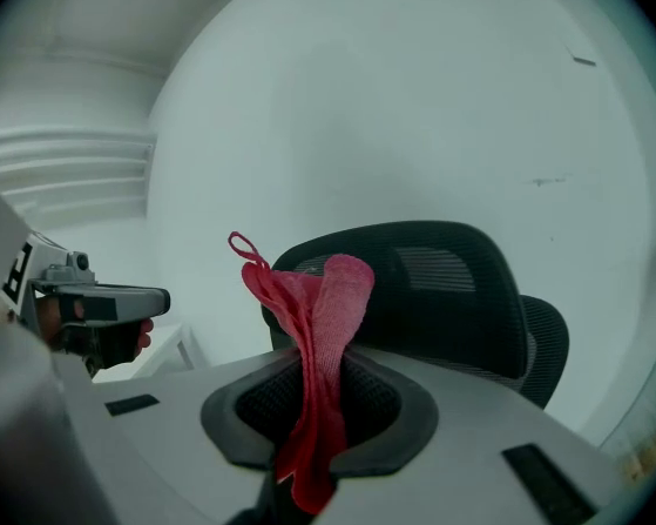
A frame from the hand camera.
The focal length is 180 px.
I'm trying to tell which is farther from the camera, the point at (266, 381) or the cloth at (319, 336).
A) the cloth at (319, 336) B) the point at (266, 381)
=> A
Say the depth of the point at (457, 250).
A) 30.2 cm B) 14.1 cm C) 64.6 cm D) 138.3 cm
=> B
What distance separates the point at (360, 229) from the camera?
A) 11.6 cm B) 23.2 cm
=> B
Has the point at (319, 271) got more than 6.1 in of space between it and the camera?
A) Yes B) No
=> A
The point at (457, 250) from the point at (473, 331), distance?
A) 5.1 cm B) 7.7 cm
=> B
